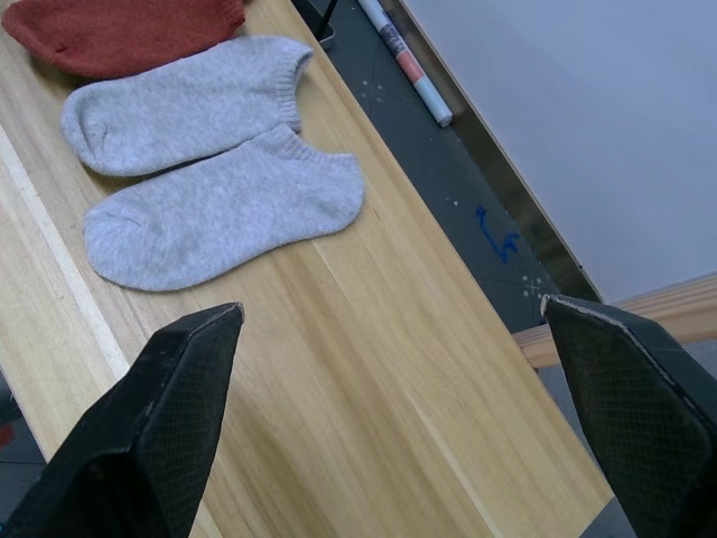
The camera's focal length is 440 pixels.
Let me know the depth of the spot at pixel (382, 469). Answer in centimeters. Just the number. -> 27.7
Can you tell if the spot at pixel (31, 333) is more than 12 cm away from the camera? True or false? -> True.
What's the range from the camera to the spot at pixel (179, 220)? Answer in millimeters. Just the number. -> 280
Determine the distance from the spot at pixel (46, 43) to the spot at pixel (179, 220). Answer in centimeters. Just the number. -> 15.1
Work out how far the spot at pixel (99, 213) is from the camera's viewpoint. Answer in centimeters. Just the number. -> 26.7
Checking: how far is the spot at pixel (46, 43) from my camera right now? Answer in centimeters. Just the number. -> 28.6
